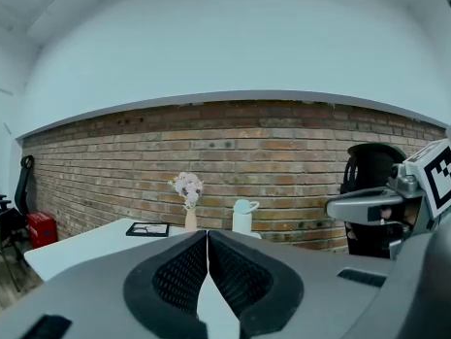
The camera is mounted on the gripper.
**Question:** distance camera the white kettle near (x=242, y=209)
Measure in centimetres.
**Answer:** 59.1 centimetres

